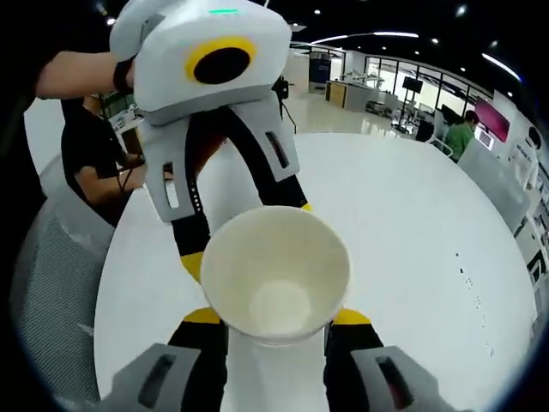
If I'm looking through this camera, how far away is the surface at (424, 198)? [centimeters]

30 centimeters

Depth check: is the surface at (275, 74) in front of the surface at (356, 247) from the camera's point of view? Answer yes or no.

yes

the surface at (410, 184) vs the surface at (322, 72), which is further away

the surface at (322, 72)

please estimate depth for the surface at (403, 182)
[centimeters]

34 centimeters

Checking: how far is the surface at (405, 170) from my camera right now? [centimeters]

38 centimeters

